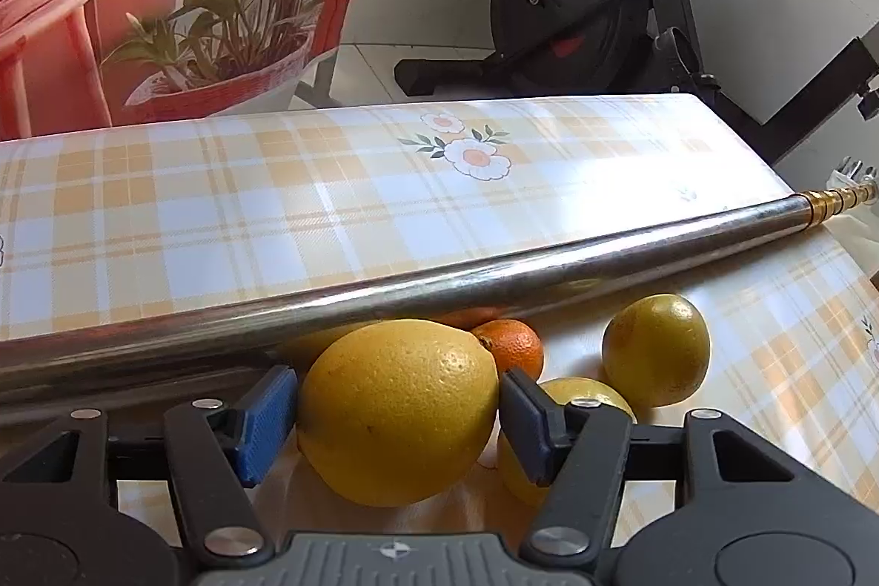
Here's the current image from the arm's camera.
one word, left or right: which side of the exercise bike at (590, 4) is the potted plant at (227, 47) on in the picture?
Answer:
left
Does moving the lemon at (396, 402) to where the potted plant at (227, 47) is mean moving it farther from the camera or closer to the camera?
Answer:
farther
Imagine someone sliding the exercise bike at (590, 4) over to the lemon at (396, 402). Right or left, in the image?
Answer:
left
Please say whether the lemon at (396, 402) is too wide for gripper fingers that open to 3.1 cm.
Answer:
Yep.
